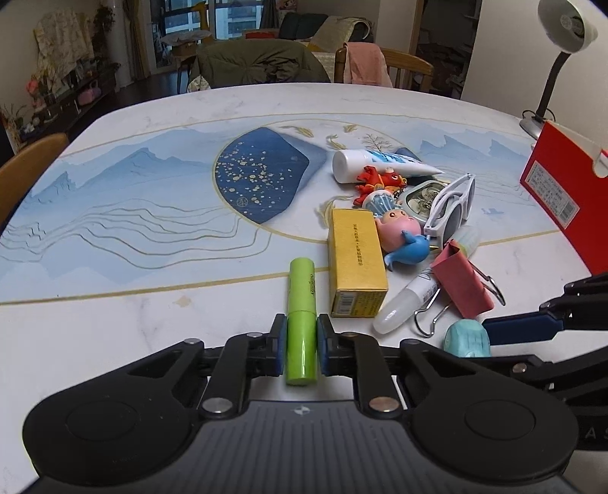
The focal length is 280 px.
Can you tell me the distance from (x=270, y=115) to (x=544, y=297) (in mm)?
420

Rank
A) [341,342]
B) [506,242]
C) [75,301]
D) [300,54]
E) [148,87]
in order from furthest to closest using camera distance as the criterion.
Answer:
[148,87], [300,54], [506,242], [75,301], [341,342]

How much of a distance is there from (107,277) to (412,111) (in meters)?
0.530

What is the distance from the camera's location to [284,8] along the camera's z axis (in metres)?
3.186

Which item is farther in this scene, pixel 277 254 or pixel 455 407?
pixel 277 254

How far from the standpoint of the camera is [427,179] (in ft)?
0.952

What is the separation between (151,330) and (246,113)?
14.02 inches

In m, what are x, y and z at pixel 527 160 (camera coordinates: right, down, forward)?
(0.431, -0.178, 0.394)

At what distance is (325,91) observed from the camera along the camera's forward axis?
48.5 cm

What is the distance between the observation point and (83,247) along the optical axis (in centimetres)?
20.9

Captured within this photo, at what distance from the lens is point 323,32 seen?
1.860 metres

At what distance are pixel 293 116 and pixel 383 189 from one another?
0.721 feet

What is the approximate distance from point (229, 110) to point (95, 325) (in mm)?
375

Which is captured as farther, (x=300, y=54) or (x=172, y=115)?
(x=300, y=54)

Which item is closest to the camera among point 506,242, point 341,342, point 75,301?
point 341,342

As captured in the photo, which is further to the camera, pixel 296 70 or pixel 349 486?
pixel 296 70

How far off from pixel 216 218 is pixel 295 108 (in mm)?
273

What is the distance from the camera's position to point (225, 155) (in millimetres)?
309

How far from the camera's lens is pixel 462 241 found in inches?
8.08

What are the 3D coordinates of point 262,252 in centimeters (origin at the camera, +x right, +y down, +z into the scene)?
(-2.9, -0.1, 21.4)

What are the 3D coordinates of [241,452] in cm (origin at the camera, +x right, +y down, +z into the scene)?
(-1.2, 3.8, 4.5)

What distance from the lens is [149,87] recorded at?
2.978m

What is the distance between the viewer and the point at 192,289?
7.43 inches
